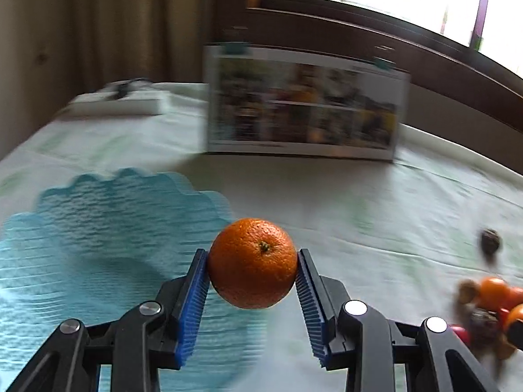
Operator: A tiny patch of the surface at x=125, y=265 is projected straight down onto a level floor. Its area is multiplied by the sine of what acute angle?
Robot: around 88 degrees
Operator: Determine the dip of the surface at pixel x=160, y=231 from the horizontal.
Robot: around 43 degrees
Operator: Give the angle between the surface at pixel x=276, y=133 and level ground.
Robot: around 71 degrees
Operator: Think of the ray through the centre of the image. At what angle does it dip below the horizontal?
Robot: around 42 degrees
